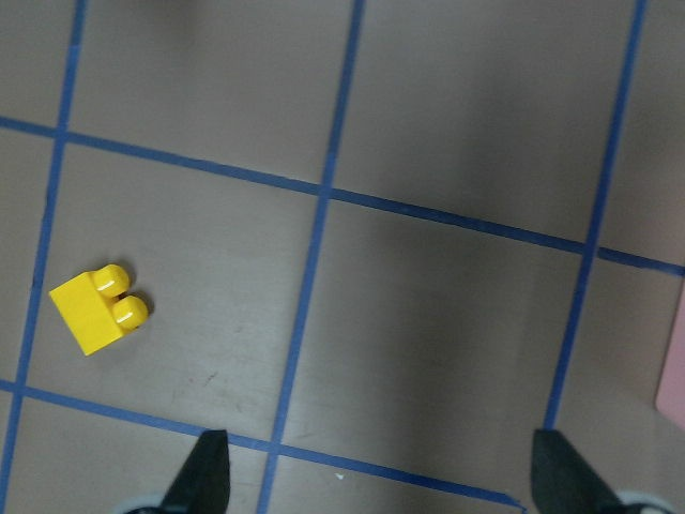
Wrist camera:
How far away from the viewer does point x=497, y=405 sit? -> 0.409m
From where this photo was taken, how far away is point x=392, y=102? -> 0.382m
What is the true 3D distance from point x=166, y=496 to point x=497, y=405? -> 0.345m
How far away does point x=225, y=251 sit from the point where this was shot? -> 0.393m
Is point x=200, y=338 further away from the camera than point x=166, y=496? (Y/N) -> Y
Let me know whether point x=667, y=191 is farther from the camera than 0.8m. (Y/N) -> N
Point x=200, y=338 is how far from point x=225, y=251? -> 0.074m
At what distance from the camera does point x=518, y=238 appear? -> 0.393m
